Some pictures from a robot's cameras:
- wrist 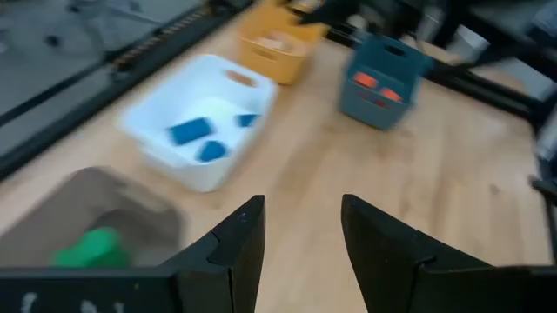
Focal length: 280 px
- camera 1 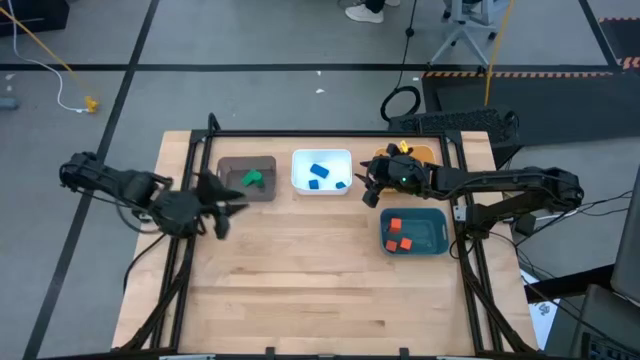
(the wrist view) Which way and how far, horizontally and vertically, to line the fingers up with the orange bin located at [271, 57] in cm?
left: 2.9, up: 5.4
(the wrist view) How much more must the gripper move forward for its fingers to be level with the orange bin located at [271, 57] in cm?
44.5
